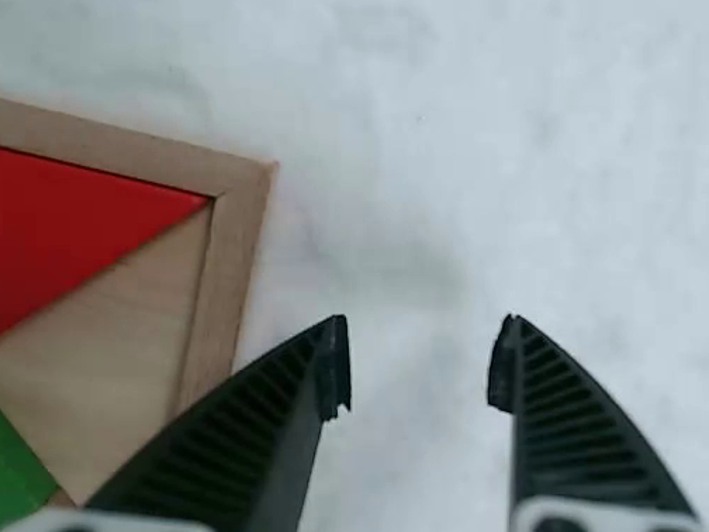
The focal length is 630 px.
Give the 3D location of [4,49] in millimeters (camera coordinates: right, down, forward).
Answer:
(-71, -44, 131)

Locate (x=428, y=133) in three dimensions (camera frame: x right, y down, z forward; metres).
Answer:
(0.015, -0.028, 0.130)

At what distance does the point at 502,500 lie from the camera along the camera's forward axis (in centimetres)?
15.1

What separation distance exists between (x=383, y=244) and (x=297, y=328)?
0.090 ft

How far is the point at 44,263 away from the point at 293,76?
2.56 inches

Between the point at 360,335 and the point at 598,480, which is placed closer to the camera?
the point at 598,480

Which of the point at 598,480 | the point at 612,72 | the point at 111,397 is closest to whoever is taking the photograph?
the point at 598,480

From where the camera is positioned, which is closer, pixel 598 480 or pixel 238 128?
pixel 598 480

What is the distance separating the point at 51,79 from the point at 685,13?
5.05 inches

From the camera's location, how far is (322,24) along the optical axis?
126 millimetres

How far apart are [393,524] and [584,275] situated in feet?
0.244

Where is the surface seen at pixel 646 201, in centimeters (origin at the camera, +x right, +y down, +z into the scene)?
(6.1, -1.3, 13.1)

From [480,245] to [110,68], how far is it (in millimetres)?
85

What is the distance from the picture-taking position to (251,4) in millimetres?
126

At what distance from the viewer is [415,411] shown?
0.480 ft

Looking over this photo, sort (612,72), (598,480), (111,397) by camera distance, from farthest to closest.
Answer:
1. (111,397)
2. (612,72)
3. (598,480)

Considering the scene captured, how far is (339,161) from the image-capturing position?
13.3 cm

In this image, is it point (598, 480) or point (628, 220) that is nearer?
point (598, 480)

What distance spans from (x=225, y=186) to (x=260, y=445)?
5.7 cm

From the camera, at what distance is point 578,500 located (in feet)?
0.262

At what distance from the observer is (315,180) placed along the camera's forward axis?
0.134 metres

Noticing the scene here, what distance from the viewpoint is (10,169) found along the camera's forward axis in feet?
0.429

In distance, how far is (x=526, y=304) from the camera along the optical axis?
0.454ft
